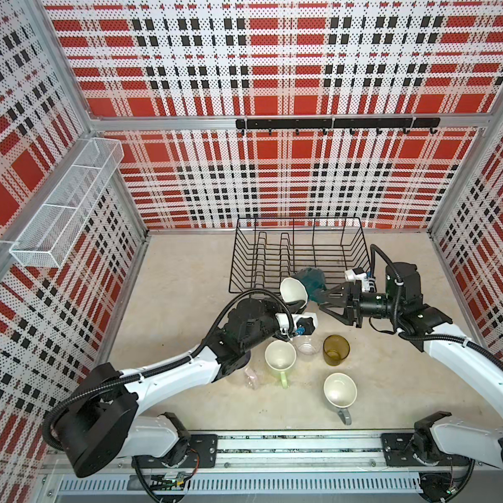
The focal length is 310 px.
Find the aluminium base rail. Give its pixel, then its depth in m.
(251, 465), 0.746 m
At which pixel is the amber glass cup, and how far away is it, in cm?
(336, 348), 90.1 cm
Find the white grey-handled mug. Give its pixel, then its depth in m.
(340, 390), 0.851 m
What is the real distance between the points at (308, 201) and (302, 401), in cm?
72.1
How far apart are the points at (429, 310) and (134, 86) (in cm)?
93.7
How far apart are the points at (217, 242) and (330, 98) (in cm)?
64.8
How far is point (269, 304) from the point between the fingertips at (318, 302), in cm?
12.2
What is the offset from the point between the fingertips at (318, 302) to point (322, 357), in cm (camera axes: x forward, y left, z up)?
13.9, -2.9, -17.9
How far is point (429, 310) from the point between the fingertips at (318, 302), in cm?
24.2
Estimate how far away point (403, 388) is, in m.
0.850
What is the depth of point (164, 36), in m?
0.761
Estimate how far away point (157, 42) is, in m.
0.768
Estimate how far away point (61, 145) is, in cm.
82.2
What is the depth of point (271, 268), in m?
1.088
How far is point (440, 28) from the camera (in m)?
0.751
